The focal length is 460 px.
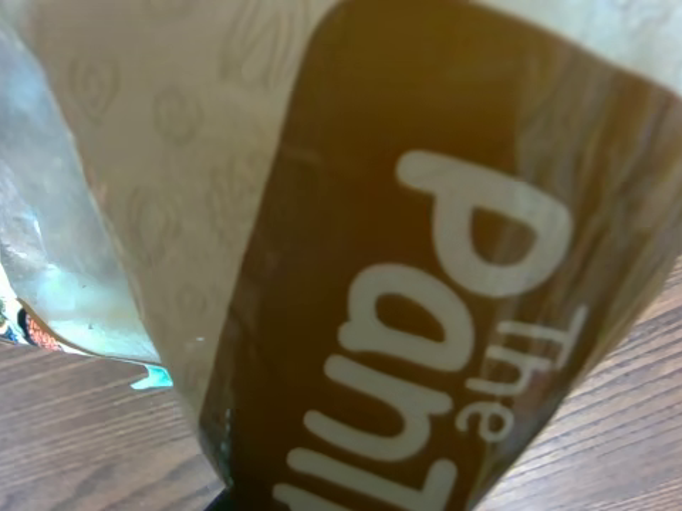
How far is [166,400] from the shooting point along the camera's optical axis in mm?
193

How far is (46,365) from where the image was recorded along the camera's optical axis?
182mm

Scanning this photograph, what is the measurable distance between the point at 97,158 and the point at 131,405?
128 millimetres

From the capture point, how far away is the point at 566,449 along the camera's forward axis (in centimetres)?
22.8

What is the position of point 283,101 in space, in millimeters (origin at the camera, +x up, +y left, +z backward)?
(32, 12, -97)

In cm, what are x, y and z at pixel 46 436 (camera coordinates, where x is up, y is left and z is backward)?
(-7.8, 12.7, -19.4)

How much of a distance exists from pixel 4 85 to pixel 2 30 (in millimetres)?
12

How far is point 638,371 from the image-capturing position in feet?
0.70

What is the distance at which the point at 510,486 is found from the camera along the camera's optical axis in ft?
0.77

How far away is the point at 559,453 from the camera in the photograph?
0.751ft

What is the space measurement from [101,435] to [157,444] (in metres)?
0.02

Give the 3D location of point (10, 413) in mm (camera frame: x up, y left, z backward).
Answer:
(-66, 138, -189)

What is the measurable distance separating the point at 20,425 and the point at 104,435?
34mm

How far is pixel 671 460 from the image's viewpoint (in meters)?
0.24

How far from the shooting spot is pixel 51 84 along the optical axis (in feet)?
0.33

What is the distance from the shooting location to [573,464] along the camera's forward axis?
0.23 meters
